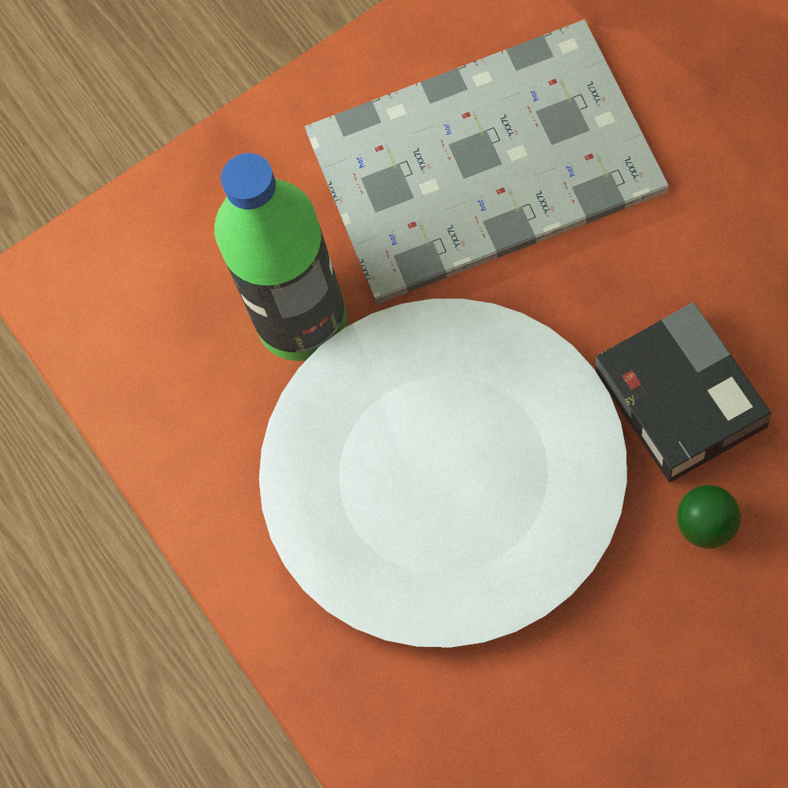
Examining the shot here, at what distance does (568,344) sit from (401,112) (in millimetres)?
219

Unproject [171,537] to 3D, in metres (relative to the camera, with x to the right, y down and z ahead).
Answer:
(-0.146, 0.094, 1.115)

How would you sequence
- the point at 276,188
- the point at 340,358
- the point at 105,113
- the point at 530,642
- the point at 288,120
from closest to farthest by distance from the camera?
the point at 276,188 < the point at 530,642 < the point at 340,358 < the point at 288,120 < the point at 105,113

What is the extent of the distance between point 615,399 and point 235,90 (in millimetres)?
1225

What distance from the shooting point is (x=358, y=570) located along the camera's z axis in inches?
42.64

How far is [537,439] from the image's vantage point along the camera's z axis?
3.639ft

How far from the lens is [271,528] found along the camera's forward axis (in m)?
1.092

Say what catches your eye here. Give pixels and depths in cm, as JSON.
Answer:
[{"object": "ball", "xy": [708, 516], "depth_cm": 104.2}, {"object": "box", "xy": [682, 392], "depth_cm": 108.5}]

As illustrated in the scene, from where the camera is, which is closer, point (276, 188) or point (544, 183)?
point (276, 188)

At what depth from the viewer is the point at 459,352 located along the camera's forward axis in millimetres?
1132

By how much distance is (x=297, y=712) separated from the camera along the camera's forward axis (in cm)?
106.4

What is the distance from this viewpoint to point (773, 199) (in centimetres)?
115.9

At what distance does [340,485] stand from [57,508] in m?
0.989

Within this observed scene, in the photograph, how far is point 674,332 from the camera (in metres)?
1.101

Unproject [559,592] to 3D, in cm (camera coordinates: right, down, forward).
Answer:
(10.3, 12.3, 105.7)

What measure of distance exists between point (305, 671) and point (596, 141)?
416 mm

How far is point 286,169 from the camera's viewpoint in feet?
3.964

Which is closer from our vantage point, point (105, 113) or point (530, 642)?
point (530, 642)
